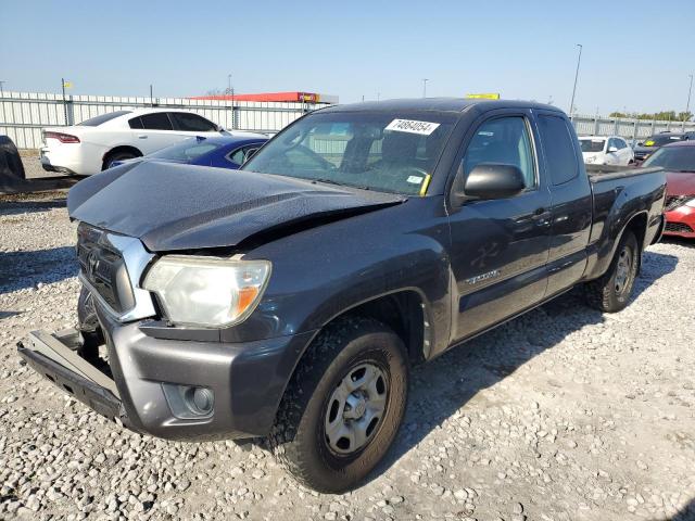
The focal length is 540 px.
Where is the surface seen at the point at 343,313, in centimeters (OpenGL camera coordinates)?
(-2, -23, -239)

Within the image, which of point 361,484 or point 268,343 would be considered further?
point 361,484

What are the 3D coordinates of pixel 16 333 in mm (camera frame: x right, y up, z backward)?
(-2554, -566, -4168)

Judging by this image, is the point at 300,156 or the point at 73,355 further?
the point at 300,156

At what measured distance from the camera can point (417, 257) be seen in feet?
8.49

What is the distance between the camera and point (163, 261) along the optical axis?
2098mm

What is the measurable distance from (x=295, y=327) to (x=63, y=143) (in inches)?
408

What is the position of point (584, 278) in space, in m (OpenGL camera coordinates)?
(1.96, -0.15, -4.46)

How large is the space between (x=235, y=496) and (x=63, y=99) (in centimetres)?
2173

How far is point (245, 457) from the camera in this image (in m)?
2.77

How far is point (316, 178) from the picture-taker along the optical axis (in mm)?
3215

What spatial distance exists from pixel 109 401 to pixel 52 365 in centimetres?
48

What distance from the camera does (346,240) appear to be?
2.33 m

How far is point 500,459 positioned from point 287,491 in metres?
1.14

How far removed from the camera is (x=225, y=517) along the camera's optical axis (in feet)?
7.77

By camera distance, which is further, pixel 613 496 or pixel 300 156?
pixel 300 156

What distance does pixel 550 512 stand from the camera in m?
2.48

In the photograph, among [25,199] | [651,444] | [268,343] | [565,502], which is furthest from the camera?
[25,199]

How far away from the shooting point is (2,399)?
324 cm

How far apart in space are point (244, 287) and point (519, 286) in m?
2.06

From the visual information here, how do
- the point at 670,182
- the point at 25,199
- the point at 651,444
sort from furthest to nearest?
the point at 25,199
the point at 670,182
the point at 651,444

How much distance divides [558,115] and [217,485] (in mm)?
3586

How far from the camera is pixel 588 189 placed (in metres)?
4.19
